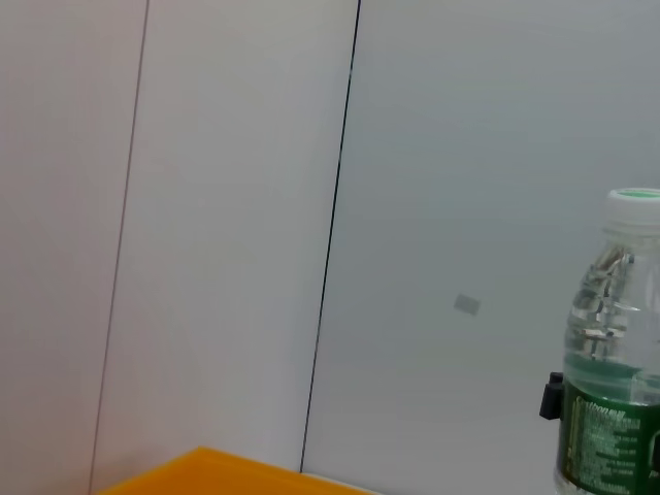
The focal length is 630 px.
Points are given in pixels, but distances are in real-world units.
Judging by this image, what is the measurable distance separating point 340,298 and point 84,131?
45.9 centimetres

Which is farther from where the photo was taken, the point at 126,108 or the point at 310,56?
the point at 310,56

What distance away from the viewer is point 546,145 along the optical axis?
2.490 feet

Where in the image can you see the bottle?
(608, 361)

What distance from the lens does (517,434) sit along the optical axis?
2.477 ft

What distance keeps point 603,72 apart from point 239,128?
43.5cm

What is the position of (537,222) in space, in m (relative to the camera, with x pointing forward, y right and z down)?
(0.759, 0.258, -0.034)

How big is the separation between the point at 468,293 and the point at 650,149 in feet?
0.859

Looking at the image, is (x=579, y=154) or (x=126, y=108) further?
(x=579, y=154)

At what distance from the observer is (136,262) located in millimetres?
516

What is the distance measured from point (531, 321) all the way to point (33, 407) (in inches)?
21.67

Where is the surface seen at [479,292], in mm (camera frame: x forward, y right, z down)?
(778, 192, 52)

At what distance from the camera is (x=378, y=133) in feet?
2.734

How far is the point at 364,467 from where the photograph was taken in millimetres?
813

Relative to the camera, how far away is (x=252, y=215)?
66.5 centimetres

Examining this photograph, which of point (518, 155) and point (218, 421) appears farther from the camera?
point (518, 155)

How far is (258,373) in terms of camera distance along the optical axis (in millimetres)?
714

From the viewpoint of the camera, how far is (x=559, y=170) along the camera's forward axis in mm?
753
